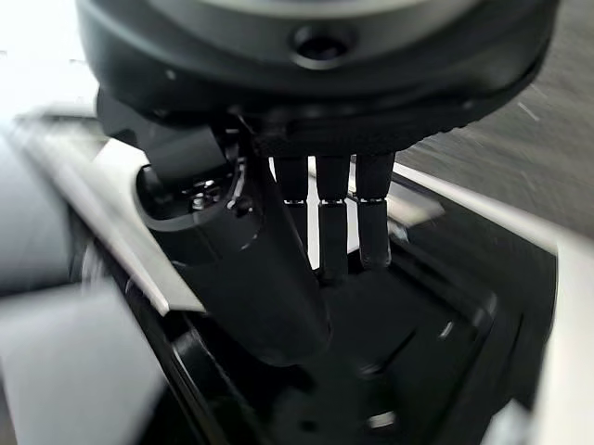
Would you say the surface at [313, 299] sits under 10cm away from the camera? yes
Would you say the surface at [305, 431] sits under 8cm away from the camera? no
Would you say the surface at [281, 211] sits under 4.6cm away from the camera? no
